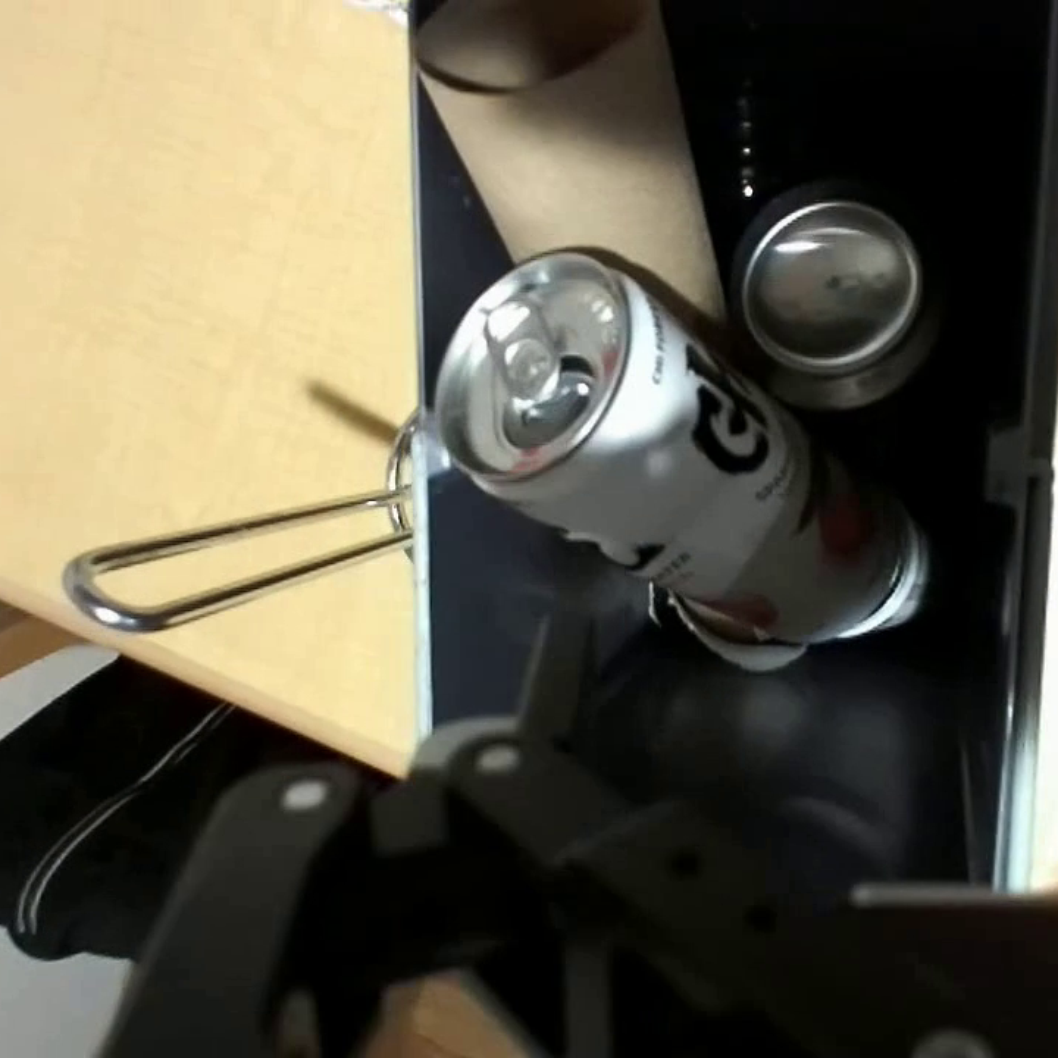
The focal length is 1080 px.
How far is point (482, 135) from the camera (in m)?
0.226
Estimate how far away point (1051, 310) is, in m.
0.225
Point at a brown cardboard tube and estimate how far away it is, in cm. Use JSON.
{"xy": [614, 162], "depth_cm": 23.6}
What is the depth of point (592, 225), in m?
0.245
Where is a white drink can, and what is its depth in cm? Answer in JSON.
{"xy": [688, 456], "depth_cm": 24.7}
